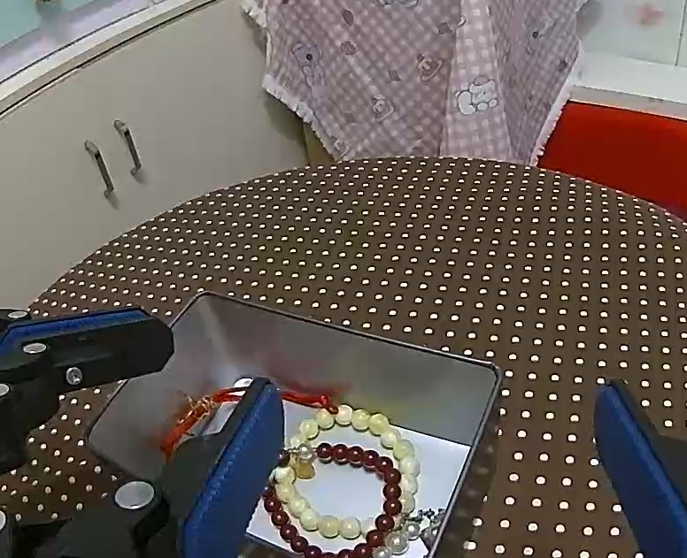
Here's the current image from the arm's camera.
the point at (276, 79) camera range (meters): 1.081
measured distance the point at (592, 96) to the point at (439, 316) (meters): 1.173
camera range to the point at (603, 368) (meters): 0.253
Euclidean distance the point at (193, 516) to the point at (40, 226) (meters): 0.806
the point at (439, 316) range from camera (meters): 0.302
